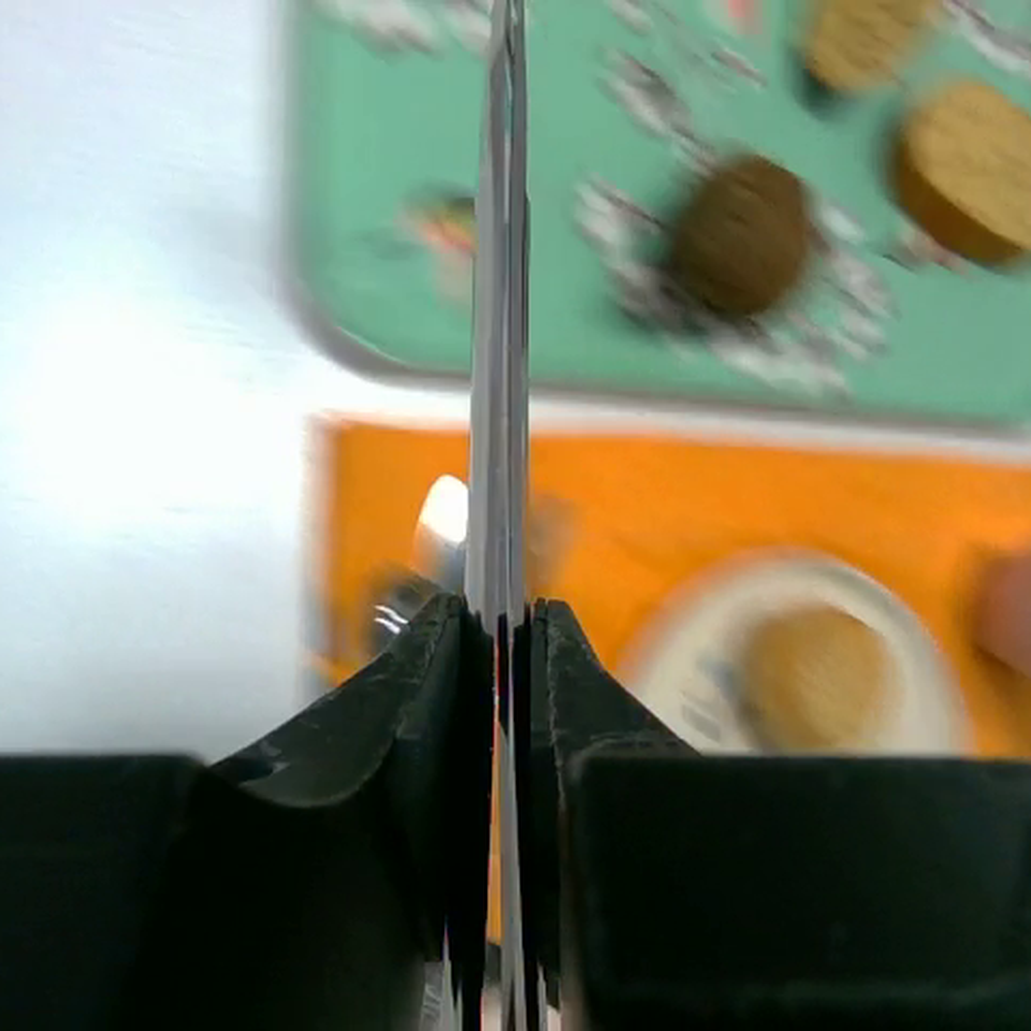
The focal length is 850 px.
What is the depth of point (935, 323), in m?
0.451
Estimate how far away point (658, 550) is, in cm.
36.2
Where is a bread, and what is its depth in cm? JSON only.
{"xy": [974, 162], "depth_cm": 43.6}
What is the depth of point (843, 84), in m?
0.401
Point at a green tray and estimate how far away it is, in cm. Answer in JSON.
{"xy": [898, 334], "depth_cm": 43.9}
